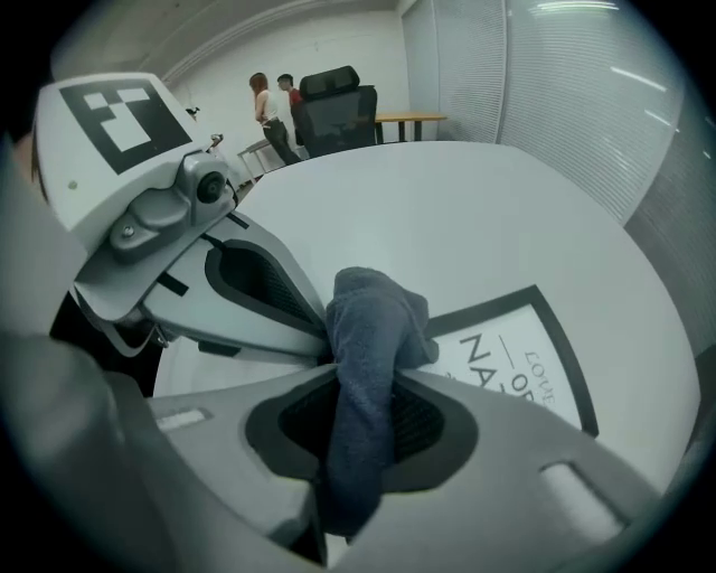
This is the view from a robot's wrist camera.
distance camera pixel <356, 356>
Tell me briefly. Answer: Maybe 3.5 in.
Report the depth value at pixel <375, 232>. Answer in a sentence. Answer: Its depth is about 8.1 in.
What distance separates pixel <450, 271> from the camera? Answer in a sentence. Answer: It's 6.2 in away.
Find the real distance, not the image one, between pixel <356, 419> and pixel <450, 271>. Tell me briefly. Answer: approx 5.9 in
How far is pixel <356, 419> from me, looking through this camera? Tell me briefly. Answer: Roughly 2.8 in from the viewpoint.
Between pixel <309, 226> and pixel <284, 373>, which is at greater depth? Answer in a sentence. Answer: I think pixel <309, 226>.
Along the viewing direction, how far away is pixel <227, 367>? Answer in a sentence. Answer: Pixel <227, 367> sits about 5.4 in away.
